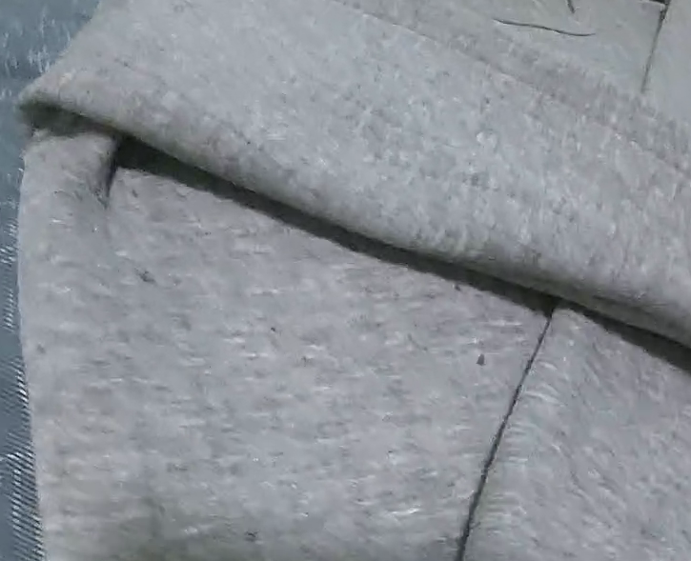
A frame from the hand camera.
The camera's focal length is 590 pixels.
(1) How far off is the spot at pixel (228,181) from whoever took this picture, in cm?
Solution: about 18.1 cm
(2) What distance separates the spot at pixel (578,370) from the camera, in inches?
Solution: about 6.6 in
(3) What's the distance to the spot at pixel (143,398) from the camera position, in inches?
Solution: about 5.1 in
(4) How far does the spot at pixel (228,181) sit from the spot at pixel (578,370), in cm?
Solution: about 12.1 cm
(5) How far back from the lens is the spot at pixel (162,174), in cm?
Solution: about 17.7 cm
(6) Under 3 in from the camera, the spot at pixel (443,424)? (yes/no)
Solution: no
